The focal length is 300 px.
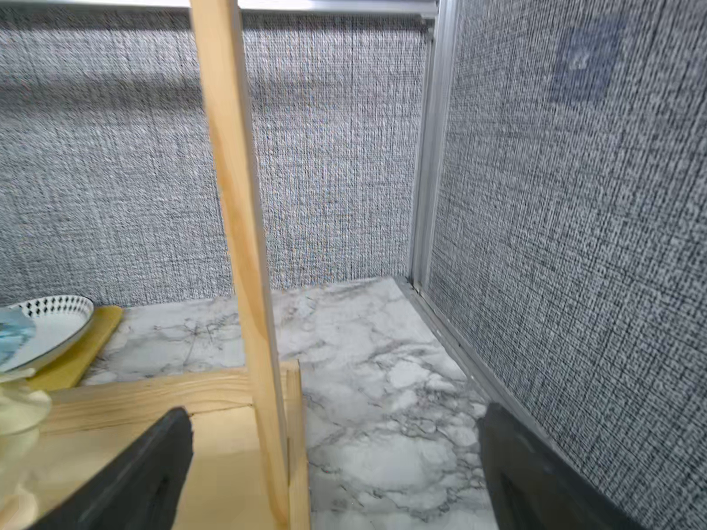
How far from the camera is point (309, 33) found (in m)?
0.45

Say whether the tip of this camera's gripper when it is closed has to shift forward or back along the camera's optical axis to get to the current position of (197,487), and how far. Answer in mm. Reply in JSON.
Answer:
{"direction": "forward", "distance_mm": 189}

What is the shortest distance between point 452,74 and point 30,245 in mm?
782

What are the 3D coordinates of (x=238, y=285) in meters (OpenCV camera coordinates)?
(-0.065, 0.011, 0.163)

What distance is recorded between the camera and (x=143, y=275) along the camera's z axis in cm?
53.9

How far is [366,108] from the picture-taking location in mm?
502

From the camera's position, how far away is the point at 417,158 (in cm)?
54.8

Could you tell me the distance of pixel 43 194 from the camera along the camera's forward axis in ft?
1.53

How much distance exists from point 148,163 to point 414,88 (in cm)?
46.5

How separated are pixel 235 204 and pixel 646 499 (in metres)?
0.43

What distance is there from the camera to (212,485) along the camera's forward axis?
0.29 m

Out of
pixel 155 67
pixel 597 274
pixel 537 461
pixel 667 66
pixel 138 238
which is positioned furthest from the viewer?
pixel 138 238

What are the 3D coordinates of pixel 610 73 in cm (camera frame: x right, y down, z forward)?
(24.0, -16.8, 29.1)

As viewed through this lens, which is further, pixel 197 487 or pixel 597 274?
pixel 597 274

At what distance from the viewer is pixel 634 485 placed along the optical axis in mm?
304

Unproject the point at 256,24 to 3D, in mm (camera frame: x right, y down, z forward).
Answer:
(-146, -338, 430)

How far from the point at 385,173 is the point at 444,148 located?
11.6cm

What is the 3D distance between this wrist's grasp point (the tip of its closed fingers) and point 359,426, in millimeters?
287

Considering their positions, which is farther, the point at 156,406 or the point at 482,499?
the point at 156,406

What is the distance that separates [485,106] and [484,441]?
48.1 centimetres

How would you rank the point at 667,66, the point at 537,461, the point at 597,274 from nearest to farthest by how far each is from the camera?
the point at 537,461
the point at 667,66
the point at 597,274

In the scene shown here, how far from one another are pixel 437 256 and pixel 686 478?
0.41m

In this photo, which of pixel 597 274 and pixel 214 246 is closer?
pixel 597 274

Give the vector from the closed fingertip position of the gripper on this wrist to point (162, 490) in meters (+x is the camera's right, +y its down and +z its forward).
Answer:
(-0.044, 0.007, -0.021)

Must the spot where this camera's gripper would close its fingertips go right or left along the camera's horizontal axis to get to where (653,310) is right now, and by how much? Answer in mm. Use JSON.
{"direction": "right", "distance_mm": 267}

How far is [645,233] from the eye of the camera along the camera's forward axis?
0.28 metres

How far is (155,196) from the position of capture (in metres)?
0.50
